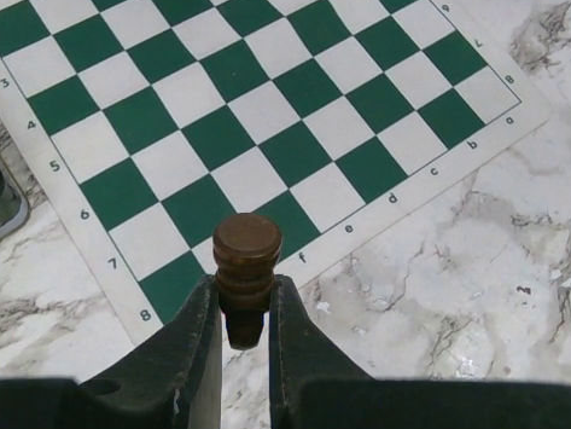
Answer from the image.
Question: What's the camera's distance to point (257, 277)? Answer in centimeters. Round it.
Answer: about 13 cm

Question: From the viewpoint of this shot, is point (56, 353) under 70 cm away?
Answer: yes

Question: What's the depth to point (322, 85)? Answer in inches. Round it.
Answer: about 15 in

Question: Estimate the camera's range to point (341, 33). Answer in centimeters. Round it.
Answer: about 39 cm

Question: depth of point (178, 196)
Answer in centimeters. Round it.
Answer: about 33 cm

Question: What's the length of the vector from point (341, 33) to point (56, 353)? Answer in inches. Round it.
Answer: about 11 in

